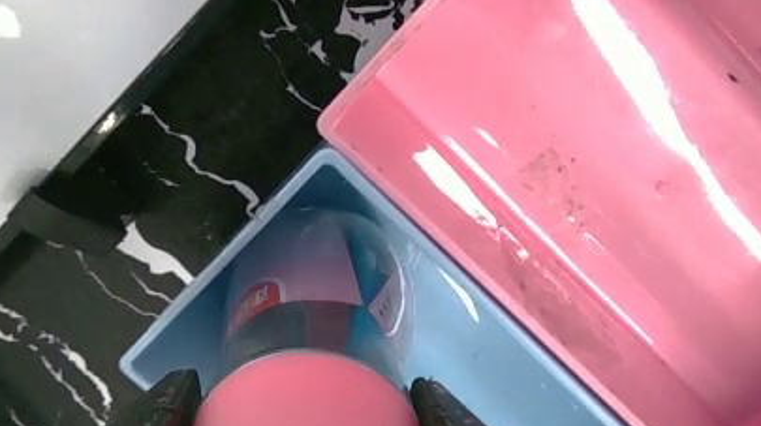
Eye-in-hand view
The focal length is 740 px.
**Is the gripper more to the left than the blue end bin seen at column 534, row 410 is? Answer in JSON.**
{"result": true}

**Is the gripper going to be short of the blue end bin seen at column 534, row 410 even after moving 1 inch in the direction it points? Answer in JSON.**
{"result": true}

